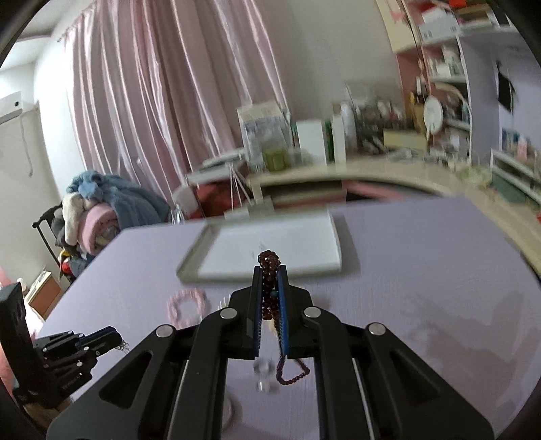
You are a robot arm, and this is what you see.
Give me the depth of the purple table near (423, 271). (Unit: m) Answer in a sentence.

The camera's distance to the purple table near (423, 271) comes out to 0.266 m.

Say how far the purple table near (423, 271) is from the surface at (372, 222). (Unit: m) Answer in a sentence.

The 3D distance between the purple table near (423, 271) and the surface at (372, 222) comes to 0.169 m.

what depth is the surface at (336, 175) at
(Unit: m) Answer in a sentence.

The estimated depth of the surface at (336, 175) from the camera is 0.749 m.

What's the depth to the surface at (137, 96)? (Unit: m) Answer in a sentence.

The distance from the camera to the surface at (137, 96) is 0.950 m.

Is the distance from the camera to the surface at (242, 320) greater than the distance to the surface at (238, 77)?

No.

